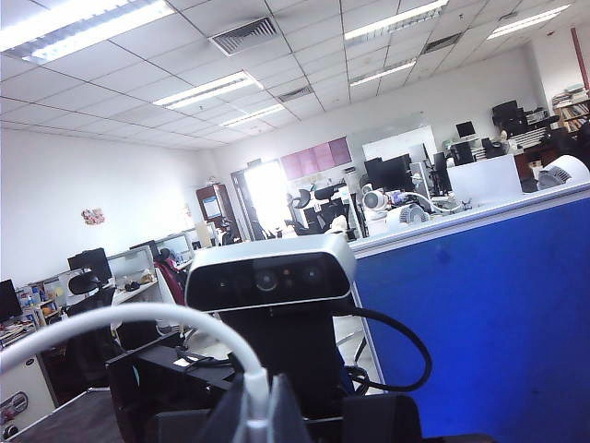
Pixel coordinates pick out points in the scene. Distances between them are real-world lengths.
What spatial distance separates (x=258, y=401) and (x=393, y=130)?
6.431 metres

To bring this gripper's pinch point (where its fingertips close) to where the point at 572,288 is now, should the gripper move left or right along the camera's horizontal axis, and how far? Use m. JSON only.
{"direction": "right", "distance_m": 0.327}

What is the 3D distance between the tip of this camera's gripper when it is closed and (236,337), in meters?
0.012

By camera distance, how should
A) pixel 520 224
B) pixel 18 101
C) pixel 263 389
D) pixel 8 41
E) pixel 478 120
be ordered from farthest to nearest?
pixel 478 120 > pixel 18 101 > pixel 8 41 > pixel 520 224 > pixel 263 389

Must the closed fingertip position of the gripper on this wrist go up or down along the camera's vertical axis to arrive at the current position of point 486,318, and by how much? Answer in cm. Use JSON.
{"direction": "down", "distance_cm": 8.0}

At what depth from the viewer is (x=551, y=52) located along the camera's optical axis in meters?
5.877

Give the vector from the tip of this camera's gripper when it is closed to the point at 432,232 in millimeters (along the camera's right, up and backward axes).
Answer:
(172, 23, -420)

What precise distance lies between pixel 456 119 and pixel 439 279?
20.375 feet

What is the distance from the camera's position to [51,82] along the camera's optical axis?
330.6cm

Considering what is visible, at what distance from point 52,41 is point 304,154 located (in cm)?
387.9

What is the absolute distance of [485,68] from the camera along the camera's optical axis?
612.1cm

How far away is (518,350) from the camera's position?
0.500 meters

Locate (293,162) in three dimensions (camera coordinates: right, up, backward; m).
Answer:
(-0.099, 0.847, -6.189)

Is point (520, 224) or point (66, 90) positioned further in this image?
point (66, 90)

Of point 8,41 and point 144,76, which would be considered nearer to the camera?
point 8,41

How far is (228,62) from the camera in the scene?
383.8cm

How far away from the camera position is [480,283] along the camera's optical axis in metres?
0.502

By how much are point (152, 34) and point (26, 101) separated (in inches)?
53.63

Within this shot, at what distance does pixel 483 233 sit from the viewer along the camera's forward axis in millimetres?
506

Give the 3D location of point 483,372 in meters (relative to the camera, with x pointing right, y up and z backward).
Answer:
(0.220, -0.183, -0.506)

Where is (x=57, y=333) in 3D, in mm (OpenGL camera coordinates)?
(-55, -26, -96)

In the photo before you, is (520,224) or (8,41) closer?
(520,224)

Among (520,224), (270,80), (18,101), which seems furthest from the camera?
(270,80)

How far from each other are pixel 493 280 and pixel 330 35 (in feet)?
12.444

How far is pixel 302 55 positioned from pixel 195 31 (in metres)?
1.312

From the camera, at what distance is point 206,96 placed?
14.929 ft

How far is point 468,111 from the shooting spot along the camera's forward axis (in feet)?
20.105
